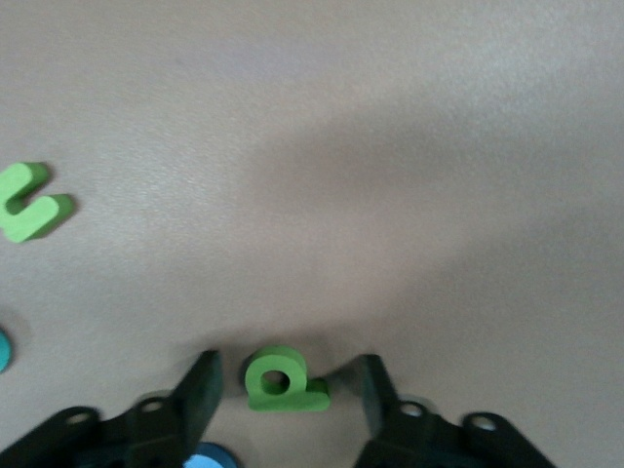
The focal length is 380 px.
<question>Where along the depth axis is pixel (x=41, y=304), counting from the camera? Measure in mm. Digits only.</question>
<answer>150</answer>
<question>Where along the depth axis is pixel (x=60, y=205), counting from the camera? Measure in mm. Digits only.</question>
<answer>136</answer>
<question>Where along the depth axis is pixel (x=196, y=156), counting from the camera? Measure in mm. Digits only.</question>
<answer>139</answer>
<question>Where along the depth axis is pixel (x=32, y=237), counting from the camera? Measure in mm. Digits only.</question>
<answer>141</answer>
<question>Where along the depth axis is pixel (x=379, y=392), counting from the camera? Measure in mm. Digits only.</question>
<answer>123</answer>
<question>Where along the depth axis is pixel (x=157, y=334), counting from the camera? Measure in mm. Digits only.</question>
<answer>151</answer>
